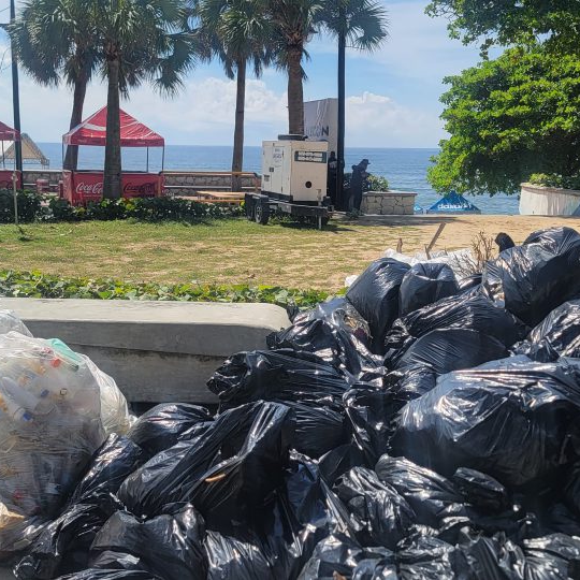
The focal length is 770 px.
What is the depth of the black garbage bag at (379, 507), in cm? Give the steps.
Endpoints: (351, 468), (399, 541)
True size ≈ 31.9 cm
Apparent size = √((399 - 351)² + (541 - 468)²) = 87 px
Distance from the camera = focal length · true size / apparent size = 770 · 31.9 / 87 = 282.3 cm
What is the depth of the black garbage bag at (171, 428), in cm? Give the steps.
Endpoints: (140, 449), (205, 406)
True size ≈ 34.9 cm
Apparent size = √((205 - 140)² + (449 - 406)²) = 78 px
Distance from the camera = focal length · true size / apparent size = 770 · 34.9 / 78 = 344.5 cm
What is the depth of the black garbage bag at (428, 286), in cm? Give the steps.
Endpoints: (398, 304), (457, 279)
True size ≈ 34.2 cm
Apparent size = √((457 - 398)² + (304 - 279)²) = 64 px
Distance from the camera = focal length · true size / apparent size = 770 · 34.2 / 64 = 411.5 cm
